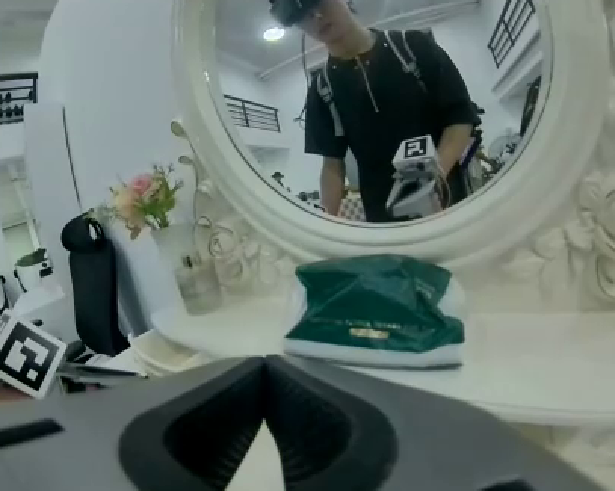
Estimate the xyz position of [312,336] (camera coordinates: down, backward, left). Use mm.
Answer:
(83, -204, -6)

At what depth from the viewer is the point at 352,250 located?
25.4 cm

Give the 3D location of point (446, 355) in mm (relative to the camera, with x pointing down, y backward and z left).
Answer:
(85, -162, -111)

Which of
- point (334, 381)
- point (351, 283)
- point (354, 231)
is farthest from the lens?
point (354, 231)

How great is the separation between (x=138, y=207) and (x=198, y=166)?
131 millimetres

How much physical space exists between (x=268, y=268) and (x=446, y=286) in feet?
0.767

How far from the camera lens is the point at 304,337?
20.7 cm

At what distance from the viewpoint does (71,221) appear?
70.7cm

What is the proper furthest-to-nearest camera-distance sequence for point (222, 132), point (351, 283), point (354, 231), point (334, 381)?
1. point (222, 132)
2. point (354, 231)
3. point (351, 283)
4. point (334, 381)

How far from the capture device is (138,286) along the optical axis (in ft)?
2.375

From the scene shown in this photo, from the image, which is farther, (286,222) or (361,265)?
(286,222)

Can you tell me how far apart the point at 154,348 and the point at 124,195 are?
10.34 inches

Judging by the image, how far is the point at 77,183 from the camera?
33.04 inches

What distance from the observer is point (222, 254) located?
0.346 metres

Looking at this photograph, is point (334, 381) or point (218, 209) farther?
point (218, 209)

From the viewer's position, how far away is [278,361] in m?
0.097

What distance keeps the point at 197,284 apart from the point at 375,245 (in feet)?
0.856

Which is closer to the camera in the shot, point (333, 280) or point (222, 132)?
point (333, 280)

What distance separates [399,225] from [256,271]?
217mm

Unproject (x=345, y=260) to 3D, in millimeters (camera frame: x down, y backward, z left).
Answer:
(15, -223, -37)

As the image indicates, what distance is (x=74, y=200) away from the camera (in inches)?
35.01

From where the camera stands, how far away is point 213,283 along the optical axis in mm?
342

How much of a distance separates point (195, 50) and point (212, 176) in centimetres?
22.8
